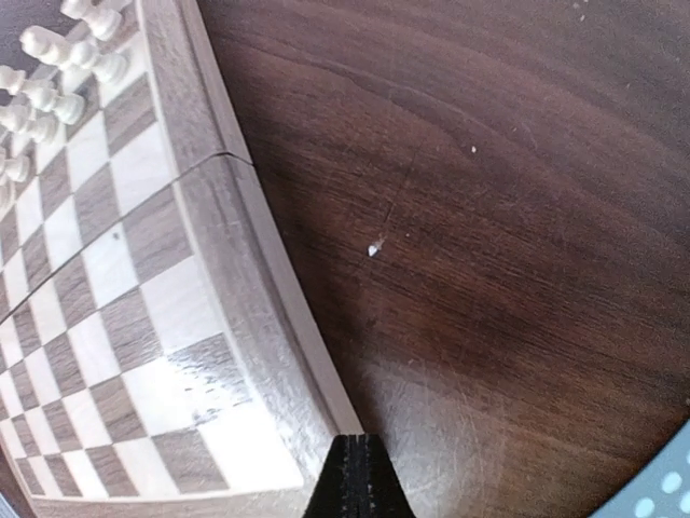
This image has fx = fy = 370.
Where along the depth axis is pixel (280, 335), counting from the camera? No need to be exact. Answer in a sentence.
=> I'd say 5 in.
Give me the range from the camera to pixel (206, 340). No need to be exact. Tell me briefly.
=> Maybe 5 in.
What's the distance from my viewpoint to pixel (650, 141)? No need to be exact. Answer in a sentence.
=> The depth is 4 in.
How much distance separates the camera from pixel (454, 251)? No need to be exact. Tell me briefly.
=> Roughly 5 in.
